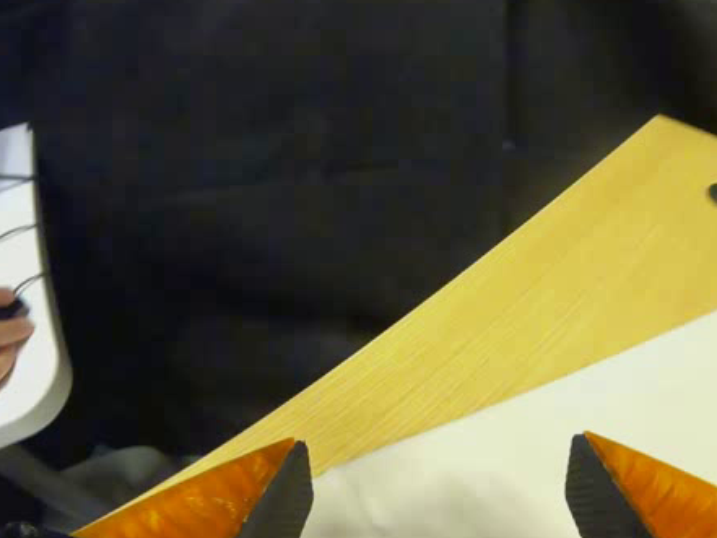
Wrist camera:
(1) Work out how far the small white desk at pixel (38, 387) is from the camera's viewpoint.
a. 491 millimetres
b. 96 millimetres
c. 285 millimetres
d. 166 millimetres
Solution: c
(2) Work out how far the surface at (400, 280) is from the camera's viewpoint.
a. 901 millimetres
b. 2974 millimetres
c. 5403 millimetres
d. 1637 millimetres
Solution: a
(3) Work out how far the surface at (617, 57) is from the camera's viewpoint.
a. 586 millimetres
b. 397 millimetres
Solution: a
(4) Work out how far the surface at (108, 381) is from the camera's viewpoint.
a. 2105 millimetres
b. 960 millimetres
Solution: b
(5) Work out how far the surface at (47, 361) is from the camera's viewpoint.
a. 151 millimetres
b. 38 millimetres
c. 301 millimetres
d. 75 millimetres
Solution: c
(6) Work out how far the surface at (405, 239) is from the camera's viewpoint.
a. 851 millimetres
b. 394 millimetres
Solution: a
